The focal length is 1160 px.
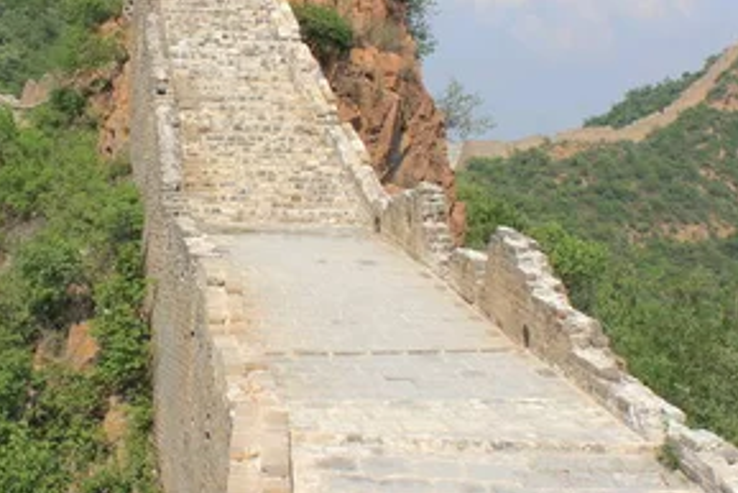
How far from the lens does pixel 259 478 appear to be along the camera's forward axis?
22.7 ft

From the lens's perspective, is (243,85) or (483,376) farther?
(243,85)

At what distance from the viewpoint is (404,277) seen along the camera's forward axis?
12063 mm

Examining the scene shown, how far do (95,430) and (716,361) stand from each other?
11.5 m

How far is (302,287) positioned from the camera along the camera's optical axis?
11.3 m

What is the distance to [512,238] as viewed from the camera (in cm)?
1086

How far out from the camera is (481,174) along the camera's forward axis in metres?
52.0

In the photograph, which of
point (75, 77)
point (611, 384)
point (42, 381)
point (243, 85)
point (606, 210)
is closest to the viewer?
point (611, 384)

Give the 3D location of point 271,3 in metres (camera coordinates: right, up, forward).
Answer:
(-1.49, 3.75, 17.68)

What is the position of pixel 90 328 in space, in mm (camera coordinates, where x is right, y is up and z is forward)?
(-3171, -935, 13108)

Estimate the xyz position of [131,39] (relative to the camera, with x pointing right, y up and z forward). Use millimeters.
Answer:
(-3802, 3311, 18202)

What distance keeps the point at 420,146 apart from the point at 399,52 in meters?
1.62

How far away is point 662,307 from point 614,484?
54.6 feet

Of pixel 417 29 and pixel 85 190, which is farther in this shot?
pixel 417 29

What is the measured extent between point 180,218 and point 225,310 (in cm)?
295

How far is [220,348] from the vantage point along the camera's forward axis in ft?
28.0

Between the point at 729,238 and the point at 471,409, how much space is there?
143 ft

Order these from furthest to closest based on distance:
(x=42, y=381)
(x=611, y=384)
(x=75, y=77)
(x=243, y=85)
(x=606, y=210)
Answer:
(x=606, y=210)
(x=75, y=77)
(x=243, y=85)
(x=42, y=381)
(x=611, y=384)

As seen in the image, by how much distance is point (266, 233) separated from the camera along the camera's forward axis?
13.5 metres

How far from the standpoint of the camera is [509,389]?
29.4ft

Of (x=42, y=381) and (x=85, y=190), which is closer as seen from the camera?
(x=42, y=381)

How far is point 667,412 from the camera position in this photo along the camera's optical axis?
819cm

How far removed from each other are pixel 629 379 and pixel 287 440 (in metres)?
2.84
